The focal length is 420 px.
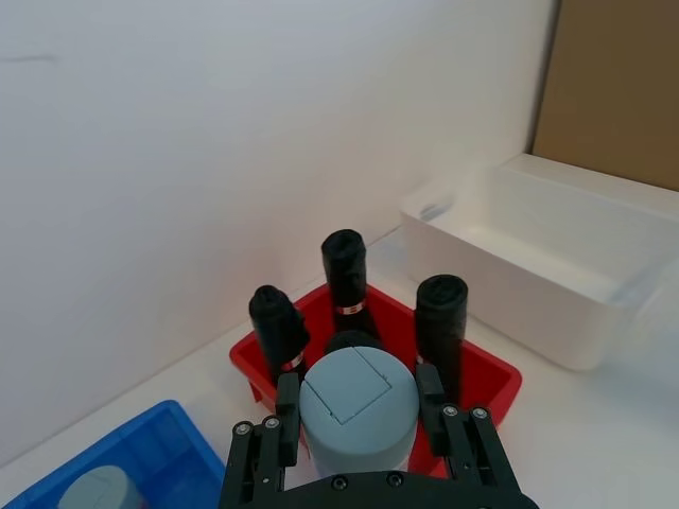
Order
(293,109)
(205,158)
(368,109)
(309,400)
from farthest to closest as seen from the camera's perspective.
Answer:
(368,109) > (293,109) > (205,158) > (309,400)

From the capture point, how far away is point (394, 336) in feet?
1.609

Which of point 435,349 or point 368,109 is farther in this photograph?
point 368,109

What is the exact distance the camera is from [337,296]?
430 millimetres

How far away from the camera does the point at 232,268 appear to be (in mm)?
529

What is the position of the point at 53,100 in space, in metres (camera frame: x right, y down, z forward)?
(-0.237, -0.122, 0.340)

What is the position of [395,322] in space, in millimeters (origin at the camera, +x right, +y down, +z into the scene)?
(61, 85, 480)

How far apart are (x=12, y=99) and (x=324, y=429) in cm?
35.1

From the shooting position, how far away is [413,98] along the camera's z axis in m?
0.634

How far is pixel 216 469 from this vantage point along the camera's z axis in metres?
0.333

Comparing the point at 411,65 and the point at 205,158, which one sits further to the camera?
the point at 411,65

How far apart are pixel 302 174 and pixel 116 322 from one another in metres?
0.279

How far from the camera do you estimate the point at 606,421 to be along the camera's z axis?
41.4cm

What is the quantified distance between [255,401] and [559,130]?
80.9 cm

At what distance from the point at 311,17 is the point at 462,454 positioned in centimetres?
47.1

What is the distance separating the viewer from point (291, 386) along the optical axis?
0.171 metres

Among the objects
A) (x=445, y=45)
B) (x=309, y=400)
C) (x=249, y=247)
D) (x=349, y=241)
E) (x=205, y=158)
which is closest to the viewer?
(x=309, y=400)

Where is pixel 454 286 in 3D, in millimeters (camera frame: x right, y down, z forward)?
(95, 32, 350)

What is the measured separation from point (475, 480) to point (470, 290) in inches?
15.88

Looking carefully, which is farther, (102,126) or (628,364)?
(628,364)

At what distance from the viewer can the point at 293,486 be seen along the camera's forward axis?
1.284ft

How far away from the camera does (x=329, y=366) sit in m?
0.179

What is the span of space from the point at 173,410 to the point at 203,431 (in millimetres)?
78
